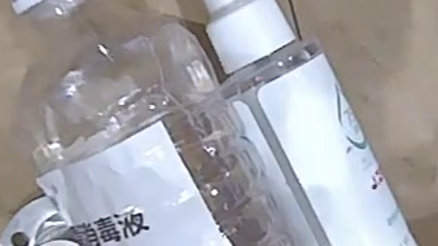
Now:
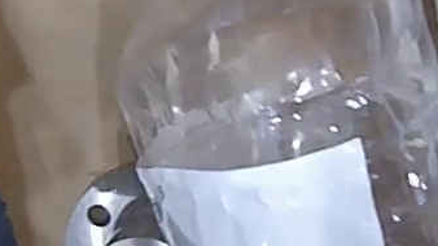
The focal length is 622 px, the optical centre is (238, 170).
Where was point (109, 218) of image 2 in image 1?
[28, 239]
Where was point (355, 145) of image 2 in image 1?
[161, 125]
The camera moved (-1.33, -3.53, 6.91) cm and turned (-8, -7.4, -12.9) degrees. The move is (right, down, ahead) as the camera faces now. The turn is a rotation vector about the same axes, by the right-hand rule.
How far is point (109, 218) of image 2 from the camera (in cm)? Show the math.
Same point in image 1: (28, 239)
Lens distortion: small
With the camera's turn undone = (28, 239) rotated by (8, 7.4, 12.9) degrees = (114, 114)
Parallax in y = 114 - 218 = -104 px
Pixels from centre = 114 - 170 = -56 px
Depth = (focal length * move down - pixels from centre * move ahead) / parallax = (622 * (-3.53) - (-56) * 6.91) / (-104) = (-2195.66 - (-386.96)) / (-104) = -1808.7 / (-104) = 17.4 cm
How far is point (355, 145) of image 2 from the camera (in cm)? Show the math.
Same point in image 1: (161, 125)
Lens distortion: small
With the camera's turn undone = (161, 125) rotated by (8, 7.4, 12.9) degrees = (262, 30)
Parallax in y = 30 - 145 = -115 px
Pixels from centre = 30 - 170 = -140 px
Depth = (focal length * move down - pixels from centre * move ahead) / parallax = (622 * (-3.53) - (-140) * 6.91) / (-115) = (-2195.66 - (-967.4)) / (-115) = -1228.26 / (-115) = 10.7 cm
